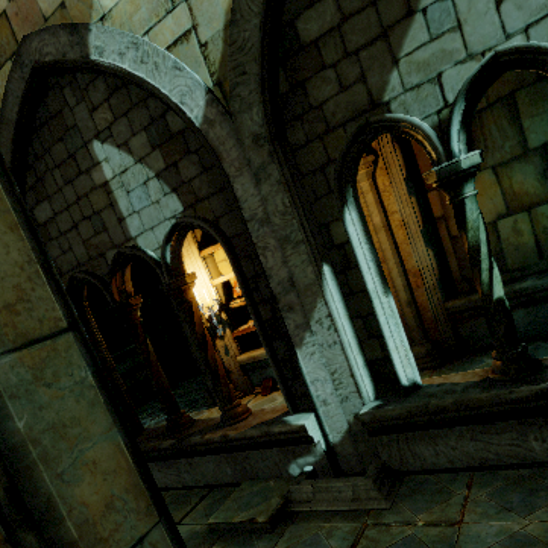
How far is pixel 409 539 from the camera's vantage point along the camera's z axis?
3597mm

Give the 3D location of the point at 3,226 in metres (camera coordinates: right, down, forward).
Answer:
(-1.08, -0.17, 1.97)

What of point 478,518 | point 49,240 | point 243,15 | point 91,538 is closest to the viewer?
point 91,538

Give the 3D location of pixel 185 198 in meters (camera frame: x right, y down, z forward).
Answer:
(-0.94, -0.75, 5.31)

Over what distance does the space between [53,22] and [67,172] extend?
1500 mm

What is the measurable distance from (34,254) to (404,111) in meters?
3.14

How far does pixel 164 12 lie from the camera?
4.90m

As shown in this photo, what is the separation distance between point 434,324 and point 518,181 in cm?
223

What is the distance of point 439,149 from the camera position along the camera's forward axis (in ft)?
13.0

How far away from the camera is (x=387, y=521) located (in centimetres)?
387

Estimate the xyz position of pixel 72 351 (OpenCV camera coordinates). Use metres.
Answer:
(-0.86, 0.34, 2.02)

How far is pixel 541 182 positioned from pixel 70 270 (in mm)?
6445

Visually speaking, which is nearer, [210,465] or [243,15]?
[243,15]

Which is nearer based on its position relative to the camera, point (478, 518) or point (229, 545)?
point (478, 518)

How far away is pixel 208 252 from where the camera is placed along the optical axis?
371 inches

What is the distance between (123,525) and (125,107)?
15.0 feet

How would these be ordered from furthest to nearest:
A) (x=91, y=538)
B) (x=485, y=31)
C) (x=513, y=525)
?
(x=485, y=31) → (x=513, y=525) → (x=91, y=538)

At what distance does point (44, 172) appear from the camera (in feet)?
20.4

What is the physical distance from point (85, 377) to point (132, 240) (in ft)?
13.0

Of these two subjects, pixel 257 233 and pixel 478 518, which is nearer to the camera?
pixel 478 518

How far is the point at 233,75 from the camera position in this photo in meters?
4.64

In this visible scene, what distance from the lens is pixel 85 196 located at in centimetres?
599

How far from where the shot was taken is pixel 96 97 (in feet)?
18.3
